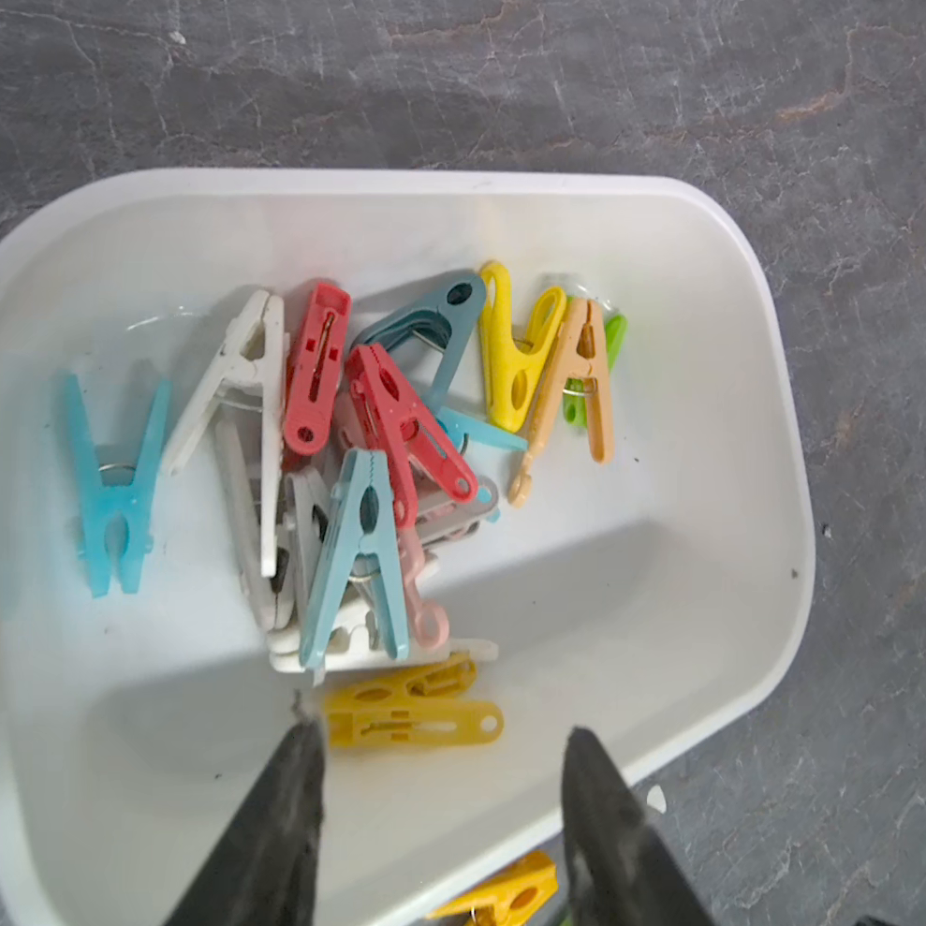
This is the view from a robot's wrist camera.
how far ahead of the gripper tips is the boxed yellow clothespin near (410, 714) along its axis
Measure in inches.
2.7
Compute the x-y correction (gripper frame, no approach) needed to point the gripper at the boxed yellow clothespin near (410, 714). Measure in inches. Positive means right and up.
-0.3, -3.1
